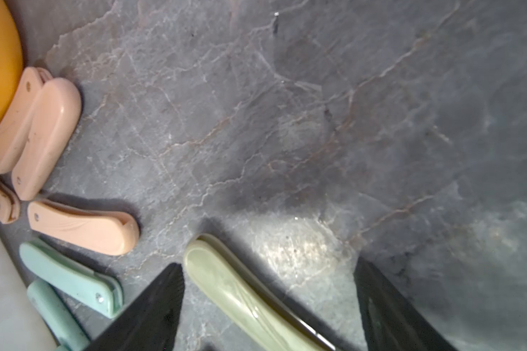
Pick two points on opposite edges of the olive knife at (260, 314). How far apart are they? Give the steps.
True size ≈ 2.2 cm
Edges: (245, 332), (276, 297)
Size in the image = √((276 - 245)² + (332 - 297)²) = 47 px
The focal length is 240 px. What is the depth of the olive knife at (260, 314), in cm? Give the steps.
Distance = focal length · true size / size in the image = 240 · 2.2 / 47 = 11.2 cm
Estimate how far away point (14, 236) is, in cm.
19.7
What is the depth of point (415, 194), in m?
0.081
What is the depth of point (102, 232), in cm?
13.2
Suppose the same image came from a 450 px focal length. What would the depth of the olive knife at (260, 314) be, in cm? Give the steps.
Distance = focal length · true size / size in the image = 450 · 2.2 / 47 = 21.1 cm
